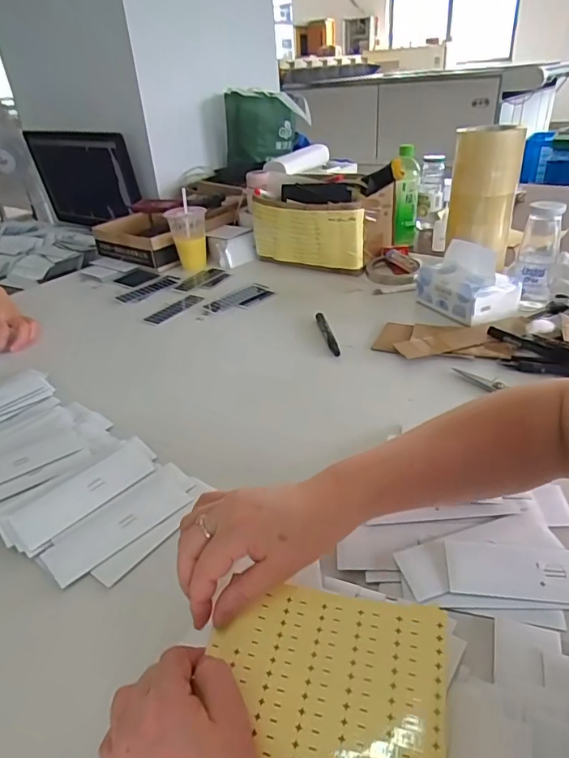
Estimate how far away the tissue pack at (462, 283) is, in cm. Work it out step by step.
Opposite edges: (416, 285), (522, 285)
True size ~ 17.2 cm
Size in pixels = 522 - 416 = 106 px
Focal length ~ 490 px
Depth = focal length * true size / size in pixels = 490 * 17.2 / 106 = 79.5 cm
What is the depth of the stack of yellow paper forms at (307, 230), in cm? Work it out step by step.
Opposite edges: (252, 228), (364, 241)
True size ~ 22.8 cm
Size in pixels = sqrt((364 - 252)**2 + (241 - 228)**2) = 113 px
Depth = focal length * true size / size in pixels = 490 * 22.8 / 113 = 98.9 cm
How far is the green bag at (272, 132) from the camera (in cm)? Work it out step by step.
Opposite edges: (225, 125), (310, 125)
True size ~ 25.9 cm
Size in pixels = 310 - 225 = 85 px
Depth = focal length * true size / size in pixels = 490 * 25.9 / 85 = 149.3 cm
